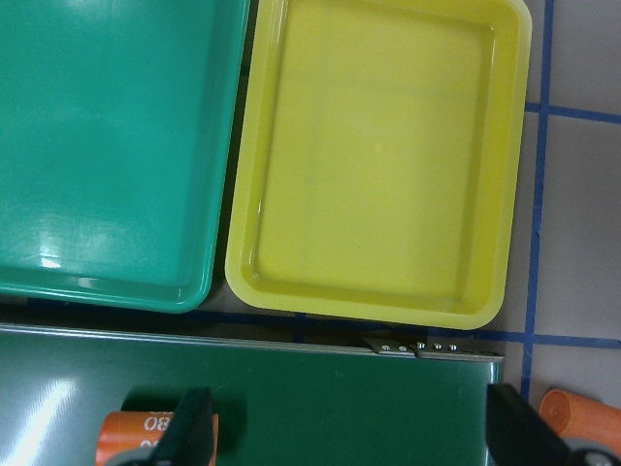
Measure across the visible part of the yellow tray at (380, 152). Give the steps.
Real size ≈ 26.1 cm
Opposite edges: (242, 139), (517, 167)
Size in pixels = √((517 − 242)² + (167 − 139)²) = 276 px
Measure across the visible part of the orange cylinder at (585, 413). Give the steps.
Real size ≈ 3.9 cm
Opposite edges: (578, 437), (590, 399)
Size in pixels = √((590 − 578)² + (437 − 399)²) = 40 px
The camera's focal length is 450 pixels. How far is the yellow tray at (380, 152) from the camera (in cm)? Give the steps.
Depth = focal length × real size / size in pixels = 450 × 26.1 / 276 = 42.6 cm
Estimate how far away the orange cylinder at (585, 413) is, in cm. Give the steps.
Depth = focal length × real size / size in pixels = 450 × 3.9 / 40 = 43.9 cm
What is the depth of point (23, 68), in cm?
40.9
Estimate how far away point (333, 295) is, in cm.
42.2
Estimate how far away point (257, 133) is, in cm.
40.9
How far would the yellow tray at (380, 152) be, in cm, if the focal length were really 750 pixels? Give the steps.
Depth = focal length × real size / size in pixels = 750 × 26.1 / 276 = 70.9 cm
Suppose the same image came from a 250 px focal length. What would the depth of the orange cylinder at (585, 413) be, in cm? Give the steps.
Depth = focal length × real size / size in pixels = 250 × 3.9 / 40 = 24.4 cm
